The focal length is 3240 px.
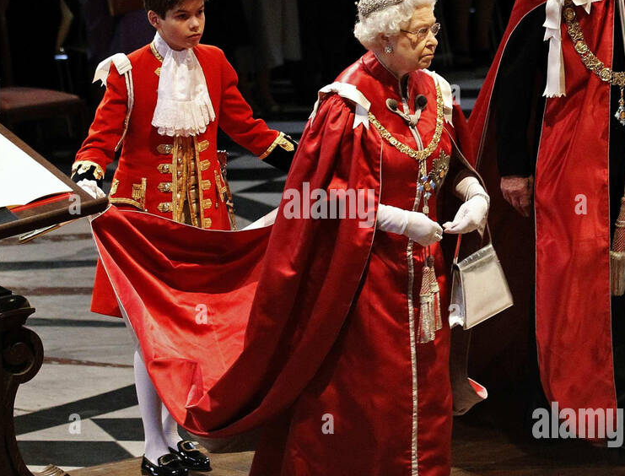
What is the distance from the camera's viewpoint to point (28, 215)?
748 centimetres

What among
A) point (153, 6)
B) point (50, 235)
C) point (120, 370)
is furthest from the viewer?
point (50, 235)

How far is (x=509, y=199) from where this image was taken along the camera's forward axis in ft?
32.0

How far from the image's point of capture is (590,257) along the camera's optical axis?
376 inches

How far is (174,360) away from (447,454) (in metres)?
0.93

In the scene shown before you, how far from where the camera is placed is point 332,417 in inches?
321

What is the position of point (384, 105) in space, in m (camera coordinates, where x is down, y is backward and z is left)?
(-0.34, -8.18, -0.18)

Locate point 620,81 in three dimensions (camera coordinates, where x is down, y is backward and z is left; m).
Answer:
(-0.46, -9.49, -0.90)

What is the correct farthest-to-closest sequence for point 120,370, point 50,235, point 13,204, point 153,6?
1. point 50,235
2. point 120,370
3. point 153,6
4. point 13,204

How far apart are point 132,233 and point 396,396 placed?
1318 millimetres

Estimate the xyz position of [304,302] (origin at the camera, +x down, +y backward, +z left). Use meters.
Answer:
(0.16, -8.19, 0.02)

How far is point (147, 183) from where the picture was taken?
9409 millimetres

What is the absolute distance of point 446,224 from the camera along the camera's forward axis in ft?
26.8

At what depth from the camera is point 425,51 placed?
8047 millimetres

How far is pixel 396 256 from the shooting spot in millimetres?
8155

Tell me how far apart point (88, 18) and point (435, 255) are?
1042 centimetres

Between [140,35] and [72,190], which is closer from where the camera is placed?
[72,190]

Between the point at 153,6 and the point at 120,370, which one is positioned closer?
the point at 153,6

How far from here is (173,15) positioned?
9.23 m

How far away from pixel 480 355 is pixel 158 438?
1312 millimetres

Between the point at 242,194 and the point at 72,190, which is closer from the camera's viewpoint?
the point at 72,190

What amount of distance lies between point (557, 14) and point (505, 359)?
146 cm

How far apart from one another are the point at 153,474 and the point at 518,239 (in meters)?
1.50
